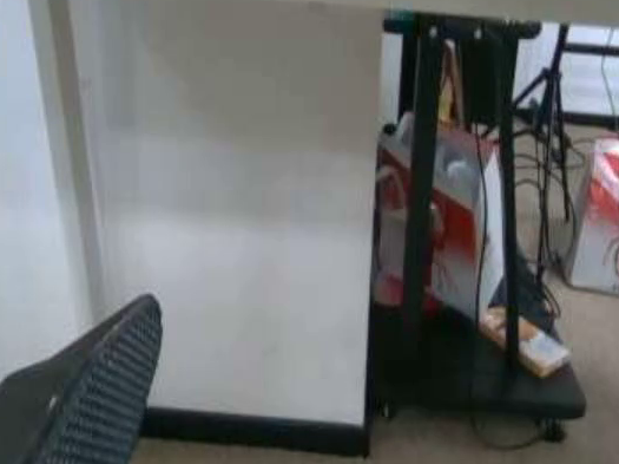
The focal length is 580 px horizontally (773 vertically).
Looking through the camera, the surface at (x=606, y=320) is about 1.439 metres away.
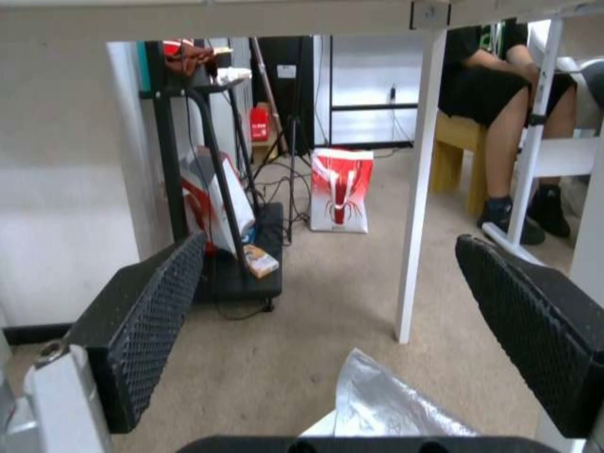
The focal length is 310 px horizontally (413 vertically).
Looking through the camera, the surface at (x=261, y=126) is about 2.533 metres away.
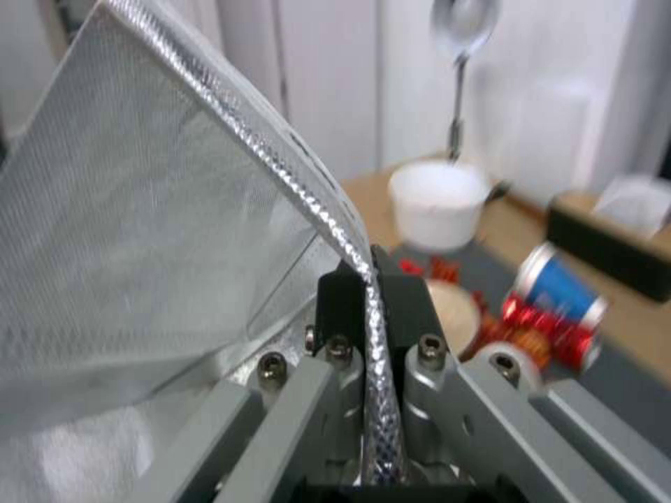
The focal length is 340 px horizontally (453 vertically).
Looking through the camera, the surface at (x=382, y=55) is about 1.084 metres away.
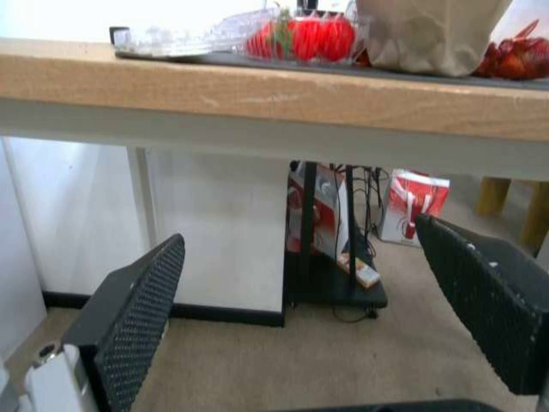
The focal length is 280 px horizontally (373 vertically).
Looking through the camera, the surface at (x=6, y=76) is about 0.182 metres away.
